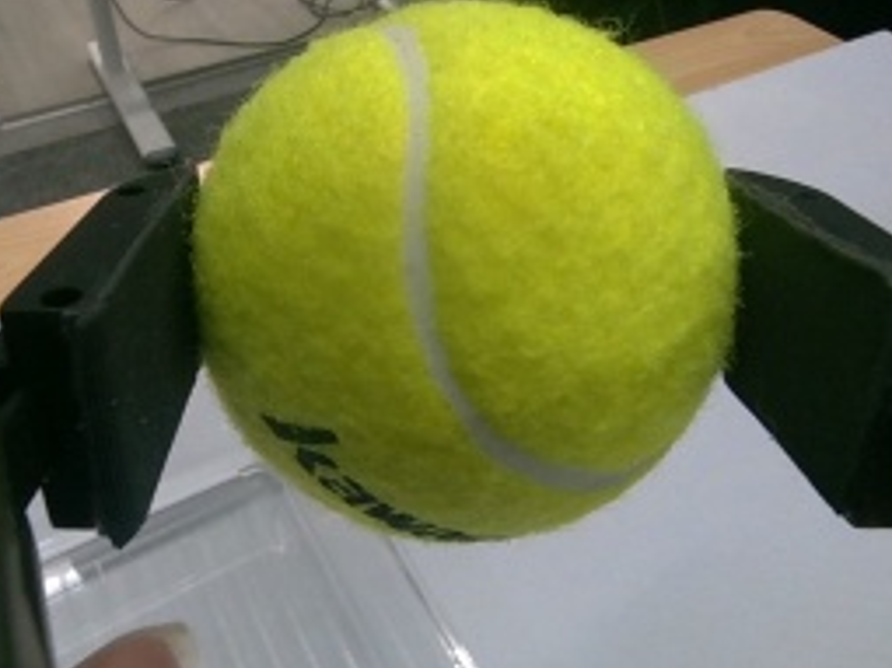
Q: What's the yellow-green tennis ball at (466, 271)'s width?
A: Somewhere near 68 millimetres.
Q: Find the distance between the yellow-green tennis ball at (466, 271) and the camera.
A: Looks like 80 millimetres.
